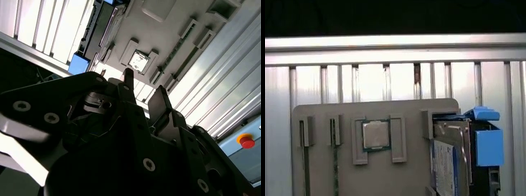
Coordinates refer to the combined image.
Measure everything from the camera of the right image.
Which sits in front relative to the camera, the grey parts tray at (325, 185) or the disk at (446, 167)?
the disk
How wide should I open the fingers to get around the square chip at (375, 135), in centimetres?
3.1 cm
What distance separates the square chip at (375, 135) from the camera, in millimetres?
346 mm
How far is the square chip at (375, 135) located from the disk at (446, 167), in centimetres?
10.3 cm
